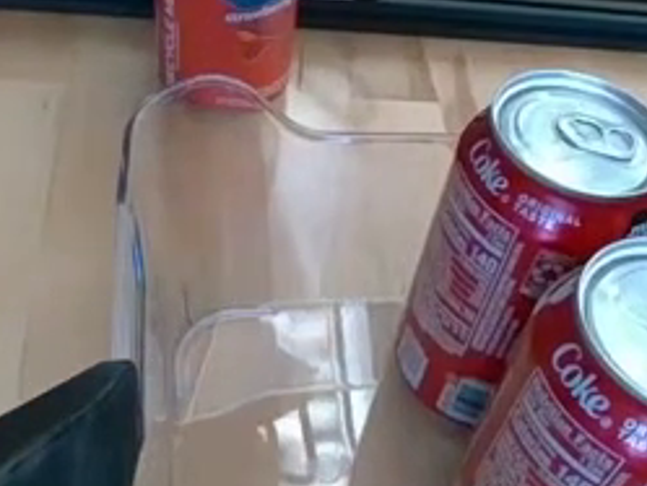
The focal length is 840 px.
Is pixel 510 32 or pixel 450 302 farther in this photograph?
pixel 510 32

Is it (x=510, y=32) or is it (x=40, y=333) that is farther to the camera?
(x=510, y=32)

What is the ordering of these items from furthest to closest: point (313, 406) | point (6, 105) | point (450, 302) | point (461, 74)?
point (461, 74)
point (6, 105)
point (313, 406)
point (450, 302)

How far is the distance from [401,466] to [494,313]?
0.256 feet

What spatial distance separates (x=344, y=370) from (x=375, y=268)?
55mm

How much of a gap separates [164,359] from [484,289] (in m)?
0.131

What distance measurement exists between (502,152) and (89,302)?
0.588 feet

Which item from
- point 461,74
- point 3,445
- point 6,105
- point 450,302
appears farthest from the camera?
point 461,74

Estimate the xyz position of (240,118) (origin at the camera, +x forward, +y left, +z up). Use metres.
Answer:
(0.418, 0.040, 0.060)

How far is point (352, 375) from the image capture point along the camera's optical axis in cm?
32.6

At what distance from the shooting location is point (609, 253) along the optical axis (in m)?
0.209

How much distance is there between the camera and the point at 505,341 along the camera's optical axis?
10.43 inches

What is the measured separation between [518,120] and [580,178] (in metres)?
0.026

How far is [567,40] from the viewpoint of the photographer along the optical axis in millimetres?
497

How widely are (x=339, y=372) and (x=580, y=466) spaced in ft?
0.459

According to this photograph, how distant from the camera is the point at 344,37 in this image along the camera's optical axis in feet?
1.560

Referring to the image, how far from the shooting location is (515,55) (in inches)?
19.15

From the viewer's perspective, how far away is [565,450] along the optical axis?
19.9 cm

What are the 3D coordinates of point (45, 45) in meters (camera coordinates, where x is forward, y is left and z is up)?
(0.437, 0.139, 0.099)

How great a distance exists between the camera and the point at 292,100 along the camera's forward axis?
1.425 feet

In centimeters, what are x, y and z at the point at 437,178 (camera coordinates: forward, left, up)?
(40.8, -5.6, 3.1)

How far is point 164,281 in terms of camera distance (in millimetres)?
346

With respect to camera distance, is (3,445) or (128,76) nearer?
(3,445)
